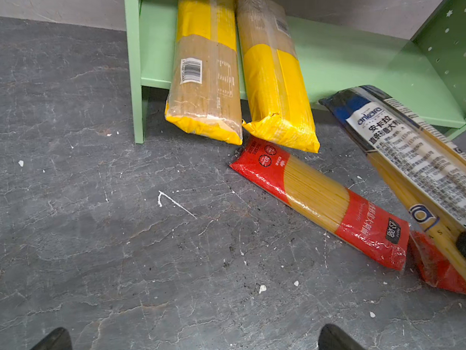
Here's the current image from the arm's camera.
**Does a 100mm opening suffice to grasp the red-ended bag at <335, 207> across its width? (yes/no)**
Yes

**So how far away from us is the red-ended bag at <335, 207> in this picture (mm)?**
Approx. 387mm

